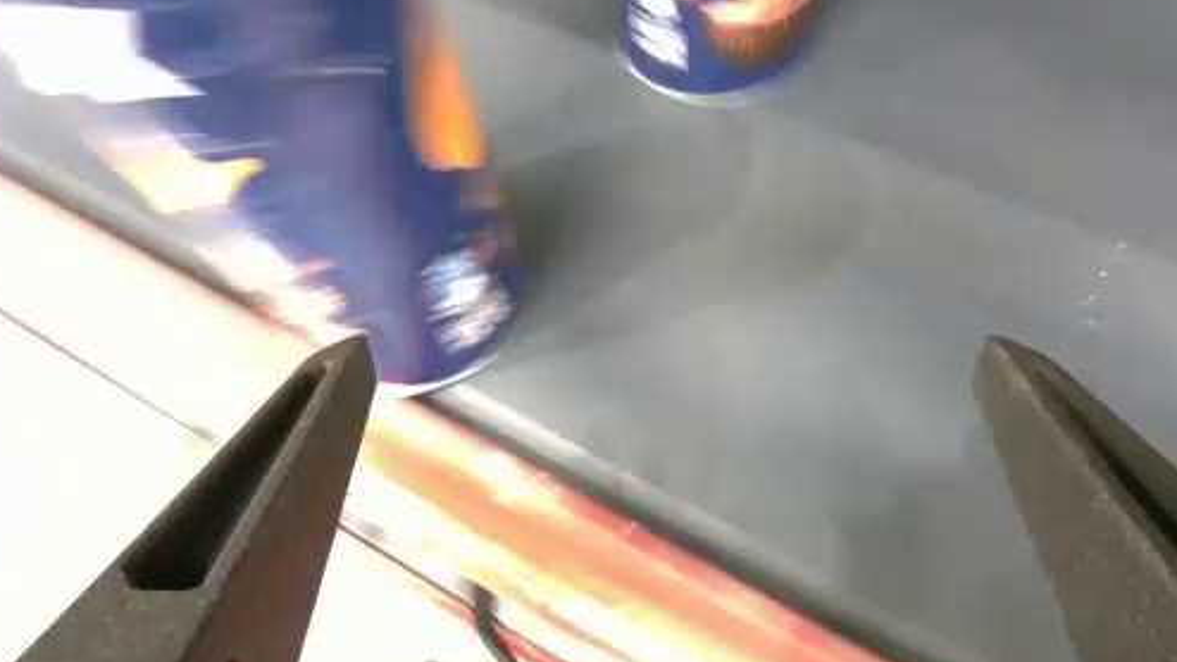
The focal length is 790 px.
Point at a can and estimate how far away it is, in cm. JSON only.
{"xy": [715, 13], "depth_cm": 23.1}
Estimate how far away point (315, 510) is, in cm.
10.1
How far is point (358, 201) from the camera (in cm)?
15.0
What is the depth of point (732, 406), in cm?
21.5
